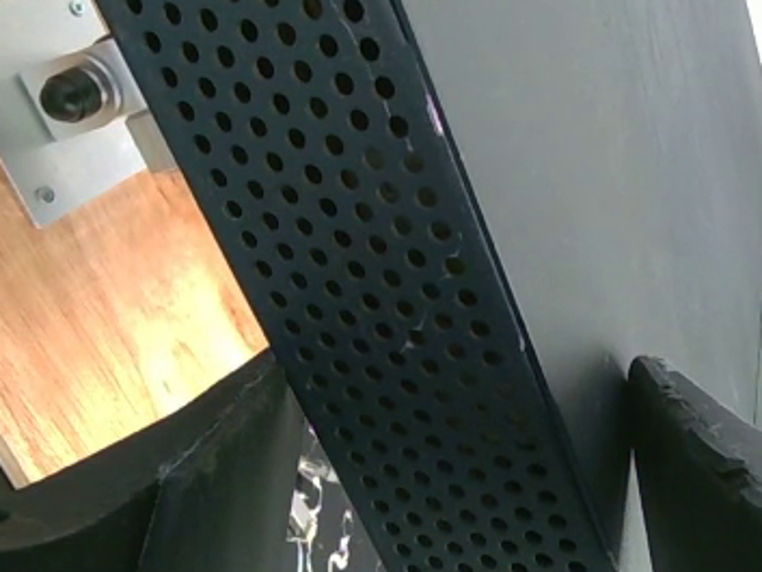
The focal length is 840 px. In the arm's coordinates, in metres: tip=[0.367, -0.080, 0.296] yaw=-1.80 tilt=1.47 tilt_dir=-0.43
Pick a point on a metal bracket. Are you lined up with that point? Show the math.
Metal bracket: at (5, 48)
Where the gripper would land if lowered vertically: (469, 375)
Offset right in the image ~ 0.046 m, ignoring height (the point only appears left of the landing spot because of the viewpoint)
Offset up in the image ~ 0.219 m
Image right, in the arm's axes = (cos(yaw), sin(yaw)) = (cos(-1.80), sin(-1.80)) = (-0.227, -0.974)
Image up, in the arm's axes = (-sin(yaw), cos(yaw)) = (0.974, -0.227)
Move = offset right * image right + offset up * image up = 0.046 * (-0.227, -0.974) + 0.219 * (0.974, -0.227) = (0.203, -0.095) m
Target = tip + move = (0.367, -0.080) + (0.203, -0.095) = (0.570, -0.175) m
Distance to move = sqrt(0.203**2 + (-0.095)**2) = 0.224 m
Lined up (within 0.02 m)? 0.224 >= 0.02, so no
